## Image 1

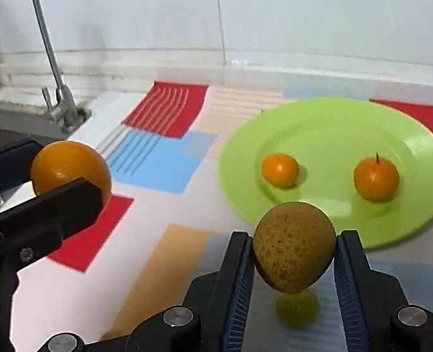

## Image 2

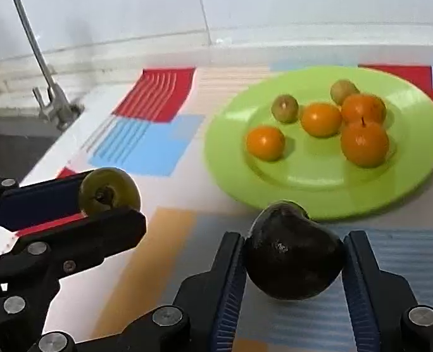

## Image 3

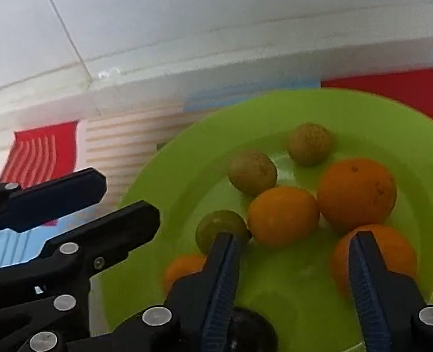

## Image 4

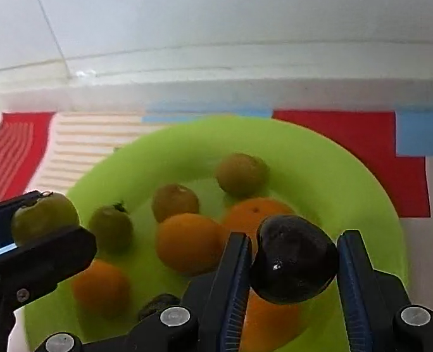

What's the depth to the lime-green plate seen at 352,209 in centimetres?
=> 20.1
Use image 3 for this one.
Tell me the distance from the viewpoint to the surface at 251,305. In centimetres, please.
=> 19.4
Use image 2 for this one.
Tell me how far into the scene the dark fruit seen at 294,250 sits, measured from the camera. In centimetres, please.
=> 10.7
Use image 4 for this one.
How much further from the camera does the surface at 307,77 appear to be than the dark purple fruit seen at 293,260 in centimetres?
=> 14.0
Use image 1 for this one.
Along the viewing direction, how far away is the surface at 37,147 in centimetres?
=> 15.8
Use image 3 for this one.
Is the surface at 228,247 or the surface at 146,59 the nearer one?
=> surface at 228,247
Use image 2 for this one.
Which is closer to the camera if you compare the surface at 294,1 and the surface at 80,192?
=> surface at 80,192
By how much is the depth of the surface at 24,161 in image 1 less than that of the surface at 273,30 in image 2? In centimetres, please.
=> 28.8
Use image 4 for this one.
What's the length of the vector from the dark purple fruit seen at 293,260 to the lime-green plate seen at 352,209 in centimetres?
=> 10.4
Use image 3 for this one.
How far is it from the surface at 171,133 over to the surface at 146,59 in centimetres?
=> 6.2
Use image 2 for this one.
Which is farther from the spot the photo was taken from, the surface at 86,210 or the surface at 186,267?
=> surface at 186,267
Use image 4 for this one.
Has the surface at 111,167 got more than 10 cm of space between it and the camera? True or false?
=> true
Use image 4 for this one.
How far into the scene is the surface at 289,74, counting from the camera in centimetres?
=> 25.5
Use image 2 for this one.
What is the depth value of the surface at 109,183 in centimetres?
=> 15.8
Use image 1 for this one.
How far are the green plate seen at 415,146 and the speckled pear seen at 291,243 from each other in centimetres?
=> 30.1
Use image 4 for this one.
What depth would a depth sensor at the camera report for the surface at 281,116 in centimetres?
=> 26.9
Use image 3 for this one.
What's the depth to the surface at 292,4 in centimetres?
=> 24.5
